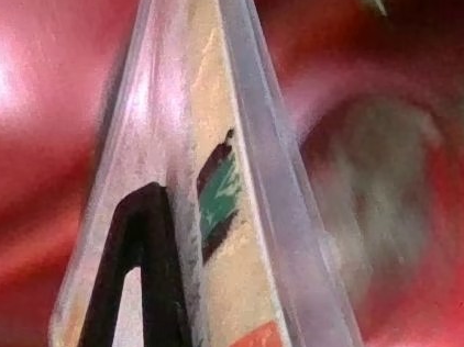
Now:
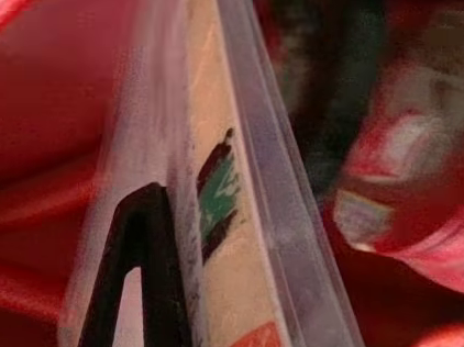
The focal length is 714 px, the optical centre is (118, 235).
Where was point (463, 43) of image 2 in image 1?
[387, 148]
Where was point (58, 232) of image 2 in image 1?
[4, 301]
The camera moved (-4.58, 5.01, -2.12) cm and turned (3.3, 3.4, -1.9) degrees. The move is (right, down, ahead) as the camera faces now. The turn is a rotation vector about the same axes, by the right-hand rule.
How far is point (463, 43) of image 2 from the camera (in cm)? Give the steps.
In image 1: (387, 148)
Lens distortion: small
Corrected for the turn = (387, 148) rotated by (-3.3, -3.4, 1.9) degrees = (340, 199)
Parallax in y = 199 - 43 = 156 px
Pixels from centre = 199 - 235 = -36 px
Depth = (focal length * move down - pixels from centre * move ahead) / parallax = (714 * 5.01 - (-36) * (-2.12)) / 156 = (3577.14 - 76.32) / 156 = 3500.82 / 156 = 22.4 cm
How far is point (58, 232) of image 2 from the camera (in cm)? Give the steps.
In image 1: (4, 301)
Lens distortion: small
Corrected for the turn = (4, 301) rotated by (-3.3, -3.4, 1.9) degrees = (-44, 339)
Parallax in y = 339 - 232 = 107 px
Pixels from centre = 339 - 235 = 104 px
Depth = (focal length * move down - pixels from centre * move ahead) / parallax = (714 * 5.01 - 104 * (-2.12)) / 107 = (3577.14 - (-220.48)) / 107 = 3797.62 / 107 = 35.5 cm
